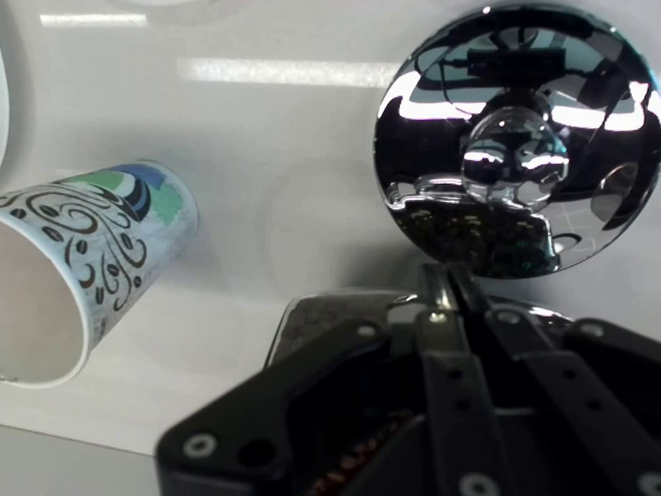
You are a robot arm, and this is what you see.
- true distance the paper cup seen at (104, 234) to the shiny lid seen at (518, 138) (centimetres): 18.7
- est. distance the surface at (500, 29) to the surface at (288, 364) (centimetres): 17.8
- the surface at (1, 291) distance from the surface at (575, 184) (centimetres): 26.8
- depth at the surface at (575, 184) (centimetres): 22.8
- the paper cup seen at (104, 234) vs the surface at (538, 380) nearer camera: surface at (538, 380)
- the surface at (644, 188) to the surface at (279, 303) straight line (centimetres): 20.5
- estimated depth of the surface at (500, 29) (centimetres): 21.3
